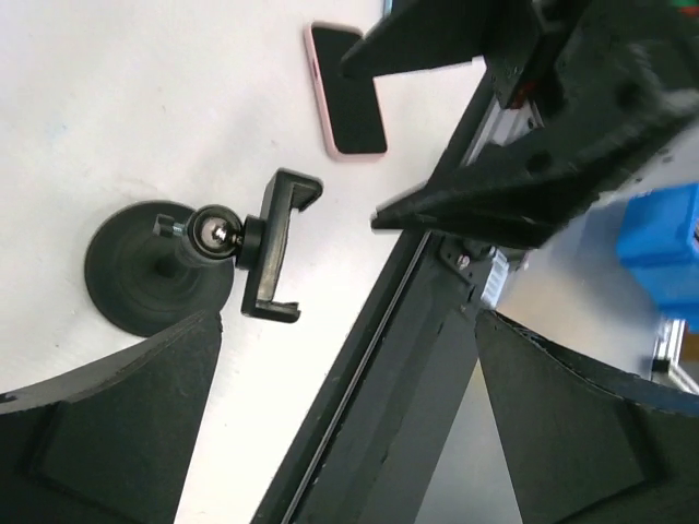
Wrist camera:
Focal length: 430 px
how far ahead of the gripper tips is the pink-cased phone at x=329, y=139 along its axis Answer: 30 cm along the approach axis.
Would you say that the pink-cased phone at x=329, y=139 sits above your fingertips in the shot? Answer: Yes.
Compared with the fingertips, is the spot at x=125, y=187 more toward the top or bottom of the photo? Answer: The spot at x=125, y=187 is closer to the top edge than the fingertips.
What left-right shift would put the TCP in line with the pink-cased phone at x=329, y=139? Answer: 2 cm left.
